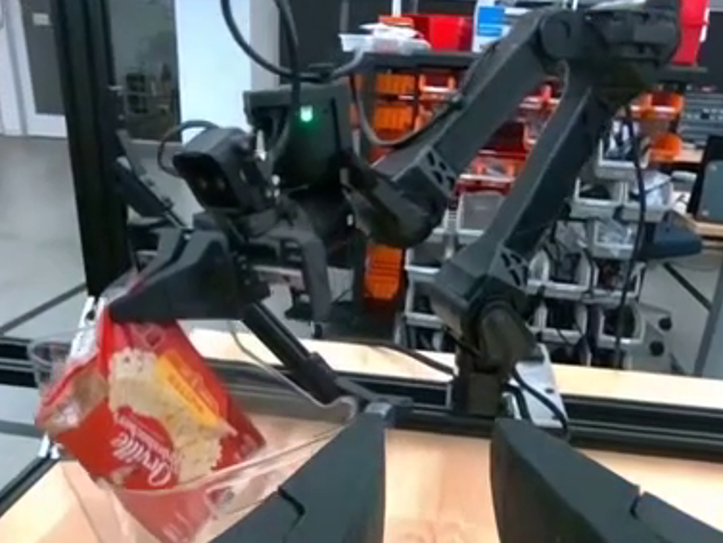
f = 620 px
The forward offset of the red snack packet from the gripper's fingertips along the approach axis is 21.9cm.
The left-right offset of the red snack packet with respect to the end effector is 14.7cm left.
